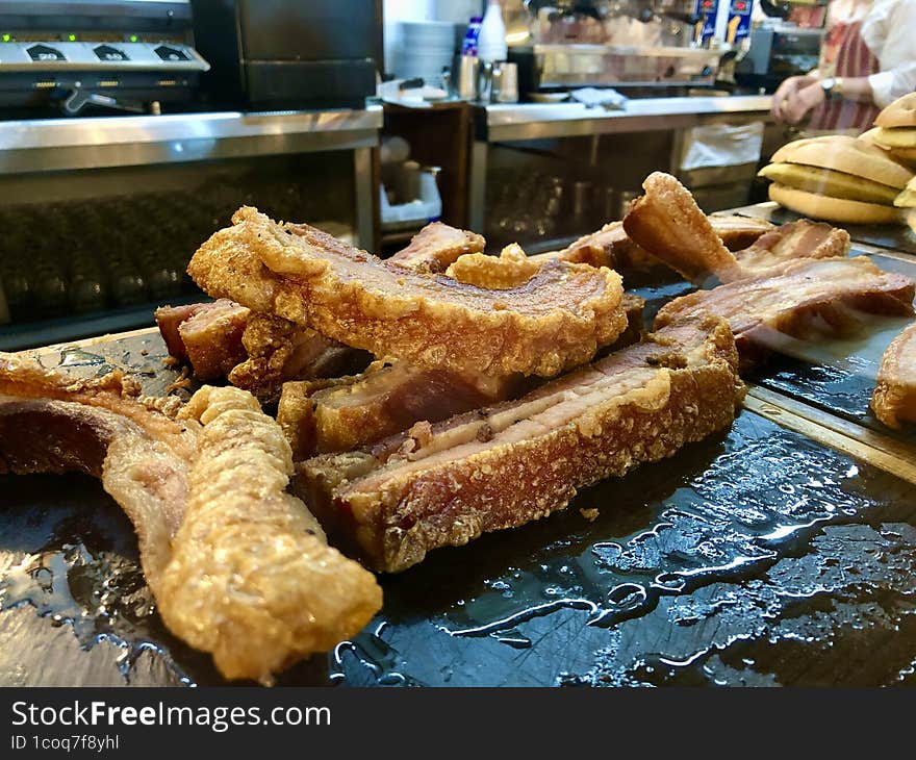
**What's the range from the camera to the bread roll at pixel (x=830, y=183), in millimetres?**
925 mm

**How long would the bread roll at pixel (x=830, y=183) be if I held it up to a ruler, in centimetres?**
12.0 cm

